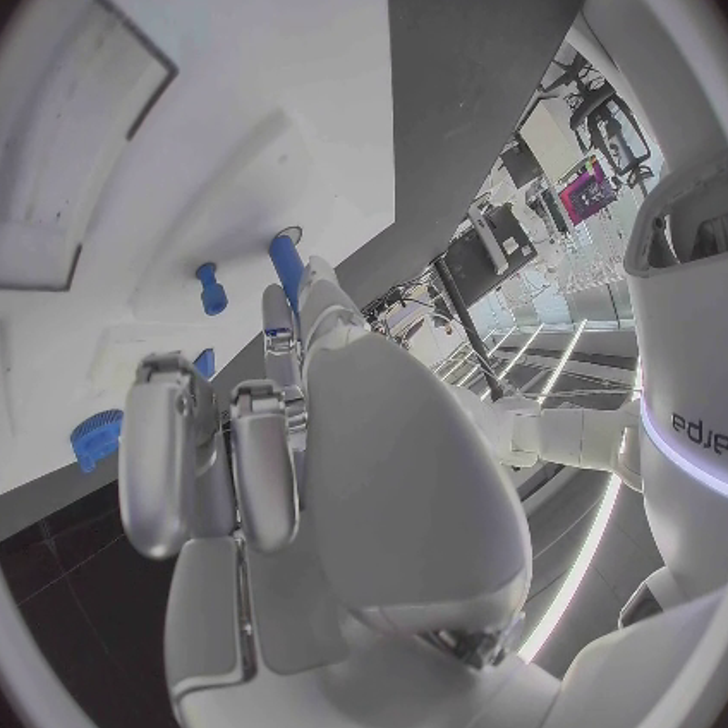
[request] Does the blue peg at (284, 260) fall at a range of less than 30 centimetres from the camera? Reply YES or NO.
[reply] YES.
